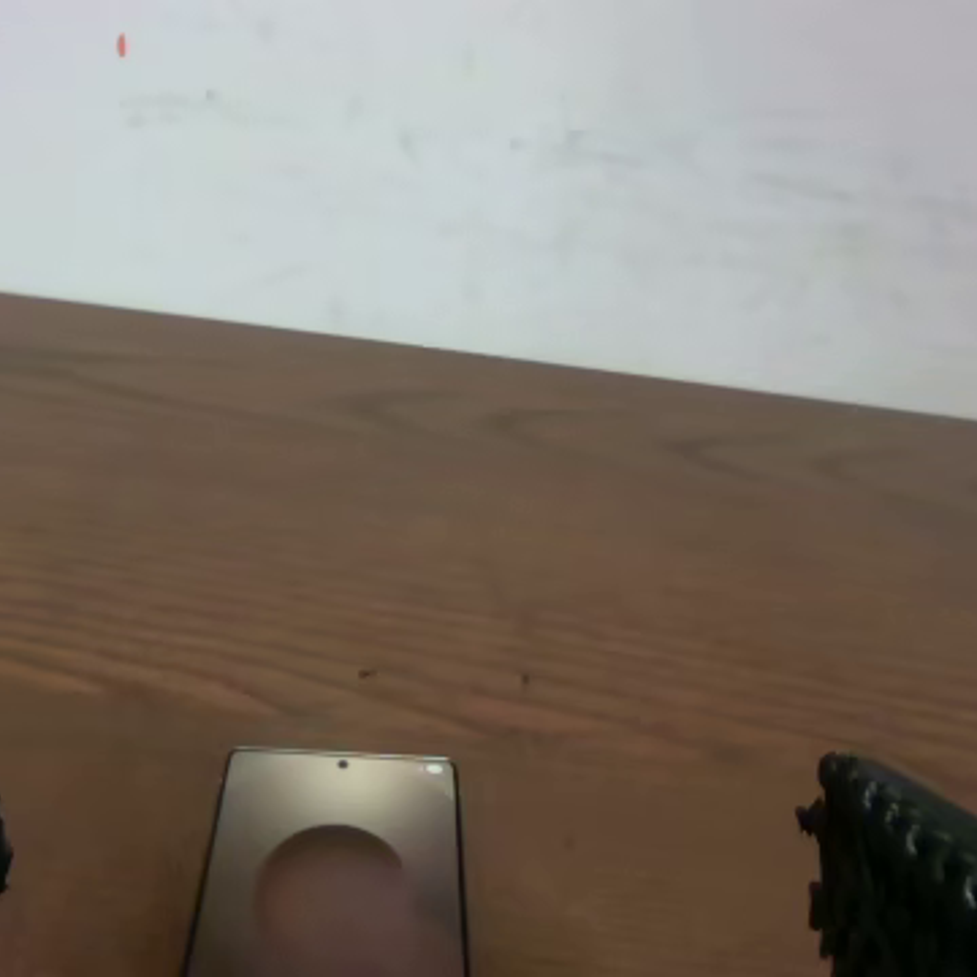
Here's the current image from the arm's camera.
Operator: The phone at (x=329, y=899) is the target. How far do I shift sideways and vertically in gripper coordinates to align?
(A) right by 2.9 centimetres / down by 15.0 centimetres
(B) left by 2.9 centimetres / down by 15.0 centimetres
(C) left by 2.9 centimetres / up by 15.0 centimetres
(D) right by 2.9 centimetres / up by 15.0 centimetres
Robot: (B)
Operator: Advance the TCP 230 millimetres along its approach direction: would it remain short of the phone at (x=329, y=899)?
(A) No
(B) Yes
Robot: (A)
